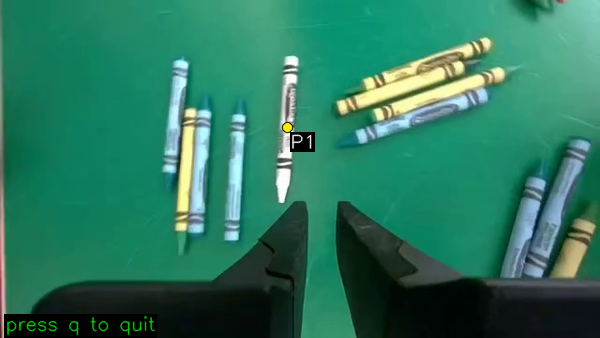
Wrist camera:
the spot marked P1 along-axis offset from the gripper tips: 9 cm
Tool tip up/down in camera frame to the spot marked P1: up
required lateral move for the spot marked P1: left
